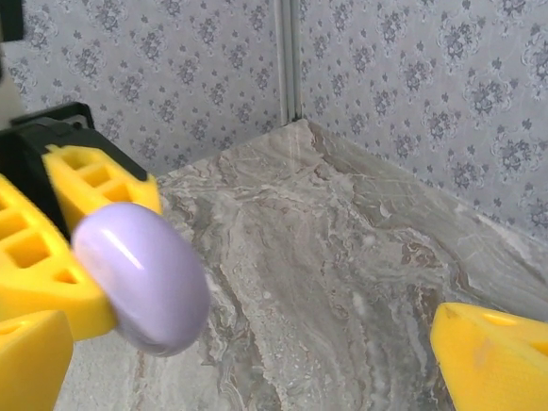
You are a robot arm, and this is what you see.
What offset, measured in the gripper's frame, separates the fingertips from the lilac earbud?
left by 2.7 centimeters, up by 1.1 centimeters, forward by 0.7 centimeters
